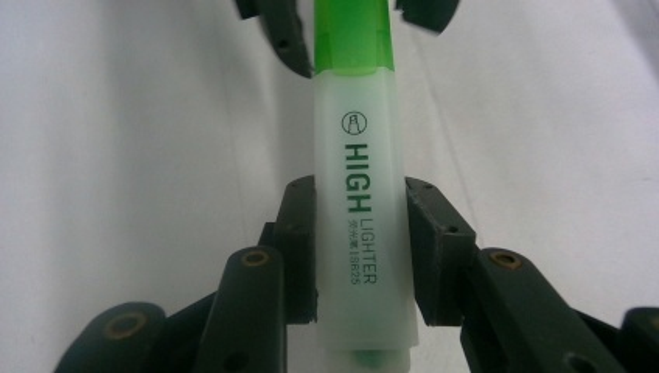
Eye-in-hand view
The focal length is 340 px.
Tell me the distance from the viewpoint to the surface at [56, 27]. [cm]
The camera is 14.6 cm from the surface at [56, 27].
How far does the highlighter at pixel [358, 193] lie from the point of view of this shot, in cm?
Approximately 7.7 cm.
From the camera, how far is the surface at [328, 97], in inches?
3.3 in.
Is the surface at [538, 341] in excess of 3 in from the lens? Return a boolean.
False
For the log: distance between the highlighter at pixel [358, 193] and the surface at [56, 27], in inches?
I'd say 6.3 in.
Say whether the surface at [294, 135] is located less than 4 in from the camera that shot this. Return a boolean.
False
